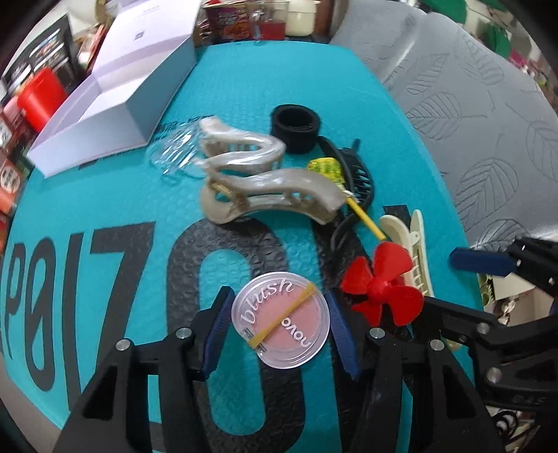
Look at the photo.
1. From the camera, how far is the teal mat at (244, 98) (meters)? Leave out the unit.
0.204
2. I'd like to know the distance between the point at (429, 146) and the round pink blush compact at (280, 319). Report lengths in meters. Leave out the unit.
0.350
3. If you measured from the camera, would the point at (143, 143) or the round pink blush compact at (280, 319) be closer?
round pink blush compact at (280, 319)
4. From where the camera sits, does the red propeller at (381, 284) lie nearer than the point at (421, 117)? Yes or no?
yes
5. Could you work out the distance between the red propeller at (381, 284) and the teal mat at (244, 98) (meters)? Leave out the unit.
0.228
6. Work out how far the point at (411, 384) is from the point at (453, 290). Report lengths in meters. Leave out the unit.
0.082
